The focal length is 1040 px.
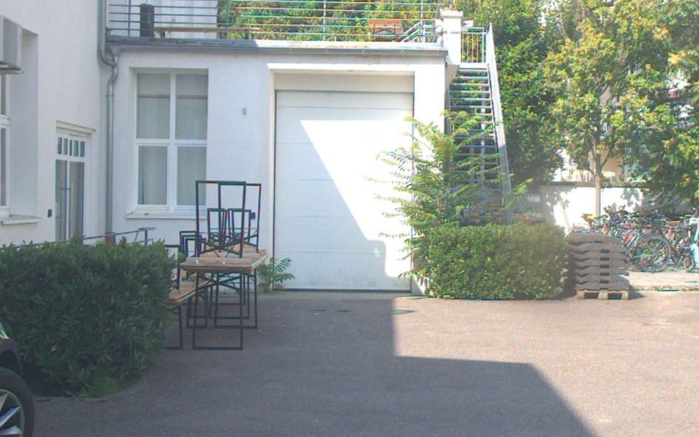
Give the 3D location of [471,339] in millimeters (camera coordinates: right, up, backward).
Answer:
(1298, -1229, -11005)

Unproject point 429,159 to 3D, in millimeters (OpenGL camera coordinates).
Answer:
(1359, 967, -17594)

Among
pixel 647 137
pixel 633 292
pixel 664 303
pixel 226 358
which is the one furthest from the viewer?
pixel 647 137

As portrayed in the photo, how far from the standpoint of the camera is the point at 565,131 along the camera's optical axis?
28.4 m

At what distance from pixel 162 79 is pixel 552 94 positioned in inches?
552

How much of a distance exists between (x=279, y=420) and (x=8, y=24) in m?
7.12

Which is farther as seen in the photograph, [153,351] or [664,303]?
[664,303]

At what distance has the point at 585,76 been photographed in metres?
23.3

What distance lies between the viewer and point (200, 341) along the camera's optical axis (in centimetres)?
1051

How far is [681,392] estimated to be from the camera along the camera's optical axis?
8034 mm

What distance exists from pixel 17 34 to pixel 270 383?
632cm

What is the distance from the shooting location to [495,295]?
51.3ft

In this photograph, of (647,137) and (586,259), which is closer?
(586,259)

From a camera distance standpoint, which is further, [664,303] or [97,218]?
[97,218]

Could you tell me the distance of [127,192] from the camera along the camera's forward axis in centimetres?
1785

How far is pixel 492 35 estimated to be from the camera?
28667 millimetres

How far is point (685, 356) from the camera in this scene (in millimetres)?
10000

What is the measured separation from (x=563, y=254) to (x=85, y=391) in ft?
29.6

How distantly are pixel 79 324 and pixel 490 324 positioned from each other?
6122mm

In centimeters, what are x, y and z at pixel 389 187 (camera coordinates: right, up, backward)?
(70, 53, -1836)

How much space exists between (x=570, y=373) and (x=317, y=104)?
10.3 m

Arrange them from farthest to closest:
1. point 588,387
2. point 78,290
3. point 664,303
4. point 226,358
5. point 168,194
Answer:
1. point 168,194
2. point 664,303
3. point 226,358
4. point 588,387
5. point 78,290

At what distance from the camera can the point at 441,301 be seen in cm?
1499
